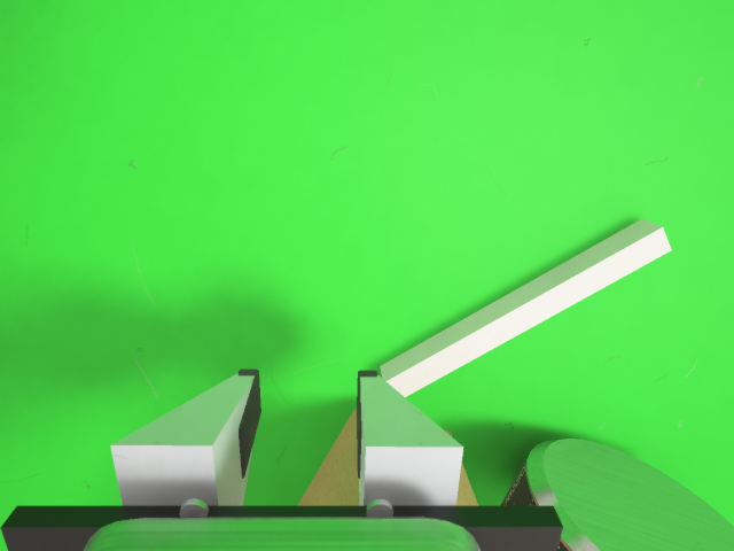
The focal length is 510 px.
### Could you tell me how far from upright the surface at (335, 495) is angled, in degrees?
0

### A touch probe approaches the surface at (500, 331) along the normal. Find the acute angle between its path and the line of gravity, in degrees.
0

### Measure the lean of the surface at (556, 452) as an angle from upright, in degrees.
0

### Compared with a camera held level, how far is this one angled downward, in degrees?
69

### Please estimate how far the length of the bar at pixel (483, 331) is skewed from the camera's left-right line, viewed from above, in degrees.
31

